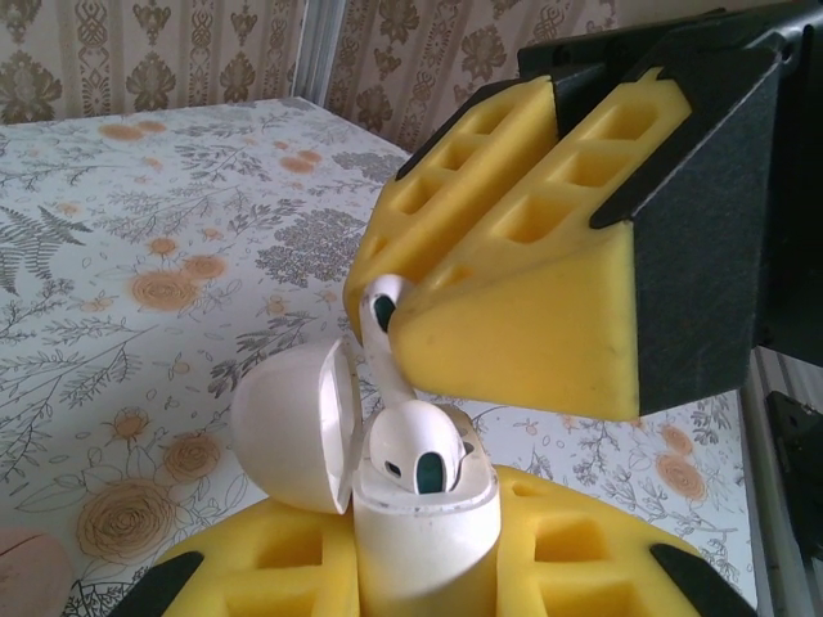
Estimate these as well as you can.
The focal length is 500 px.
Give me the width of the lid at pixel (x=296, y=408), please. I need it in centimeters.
About 1.9 centimeters.
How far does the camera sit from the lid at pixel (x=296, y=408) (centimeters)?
About 6.2 centimeters.
